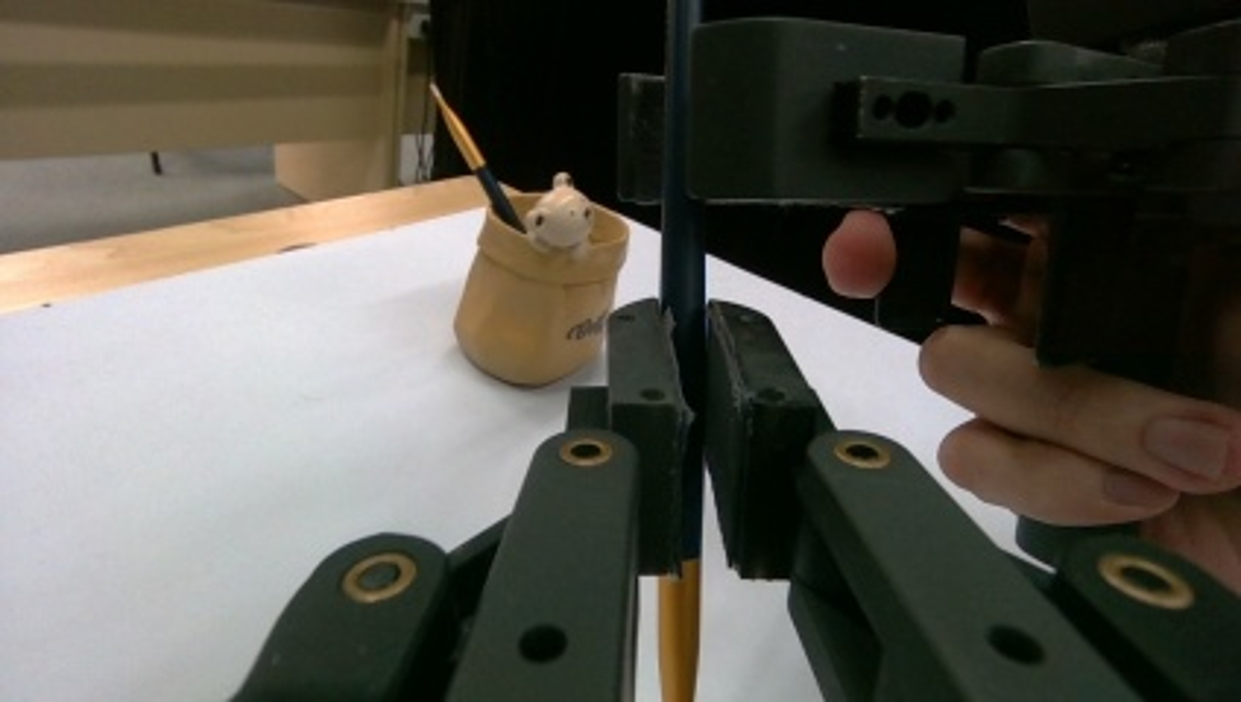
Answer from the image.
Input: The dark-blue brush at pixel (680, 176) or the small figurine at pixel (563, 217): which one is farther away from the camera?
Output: The more distant is the small figurine.
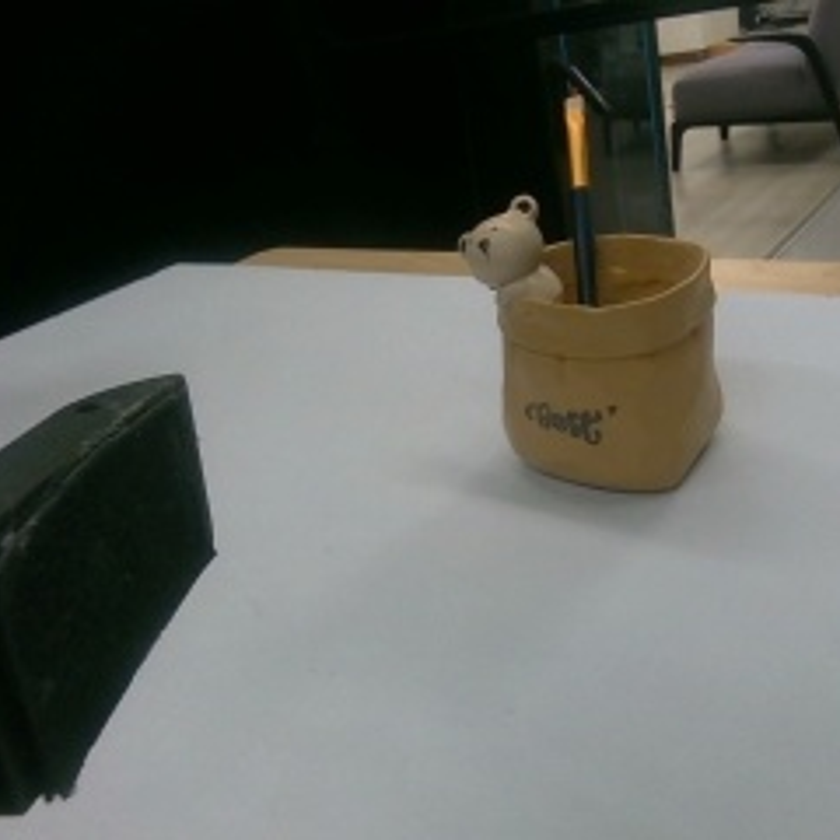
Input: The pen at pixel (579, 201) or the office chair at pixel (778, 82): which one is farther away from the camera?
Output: The more distant is the office chair.
